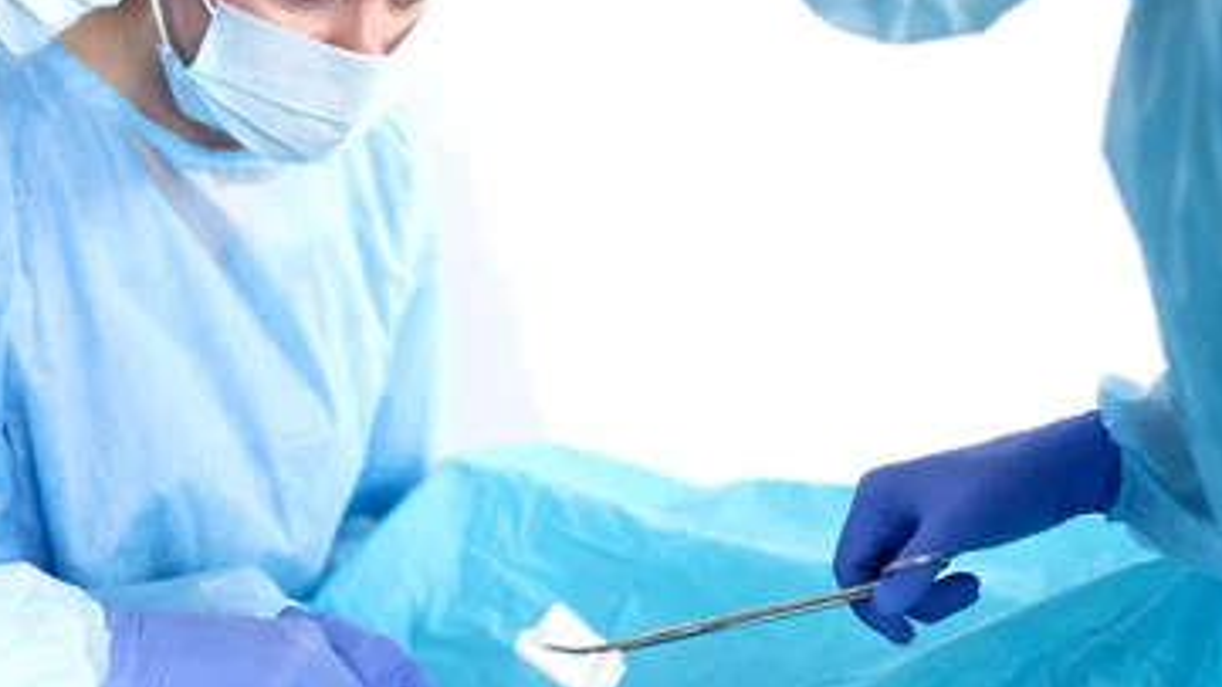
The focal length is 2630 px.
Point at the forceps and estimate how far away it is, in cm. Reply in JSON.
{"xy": [756, 614], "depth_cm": 140.4}
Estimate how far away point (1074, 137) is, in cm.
182.4
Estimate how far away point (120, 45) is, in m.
1.531
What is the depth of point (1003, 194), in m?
1.852
